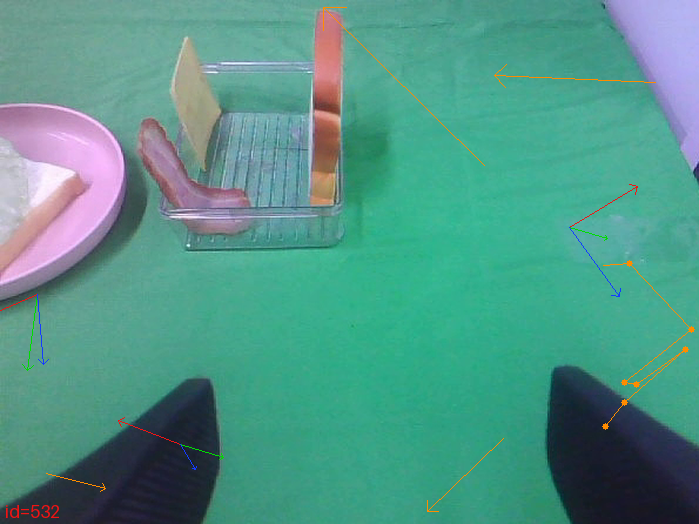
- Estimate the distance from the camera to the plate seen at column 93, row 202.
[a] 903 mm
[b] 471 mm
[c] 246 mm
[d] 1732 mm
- b
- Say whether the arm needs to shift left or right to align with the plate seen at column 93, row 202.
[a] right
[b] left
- b
